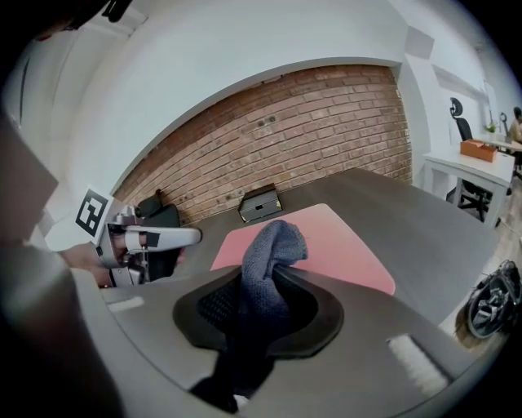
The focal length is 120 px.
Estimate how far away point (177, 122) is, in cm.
58.1
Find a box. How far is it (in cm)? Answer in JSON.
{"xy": [262, 202], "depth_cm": 57.1}
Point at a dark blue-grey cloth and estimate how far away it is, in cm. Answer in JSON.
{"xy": [280, 250], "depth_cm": 10.3}
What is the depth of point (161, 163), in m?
0.790
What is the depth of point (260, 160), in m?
0.734
